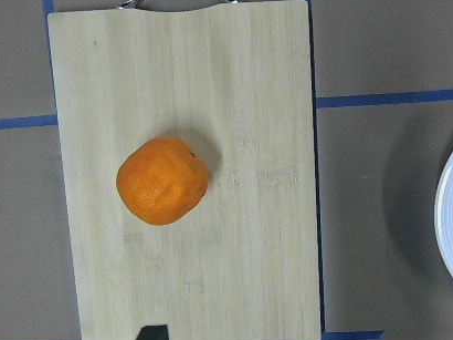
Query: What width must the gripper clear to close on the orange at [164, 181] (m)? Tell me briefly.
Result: It measures about 0.071 meters.
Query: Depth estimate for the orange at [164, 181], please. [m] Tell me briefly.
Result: Its depth is about 0.417 meters.
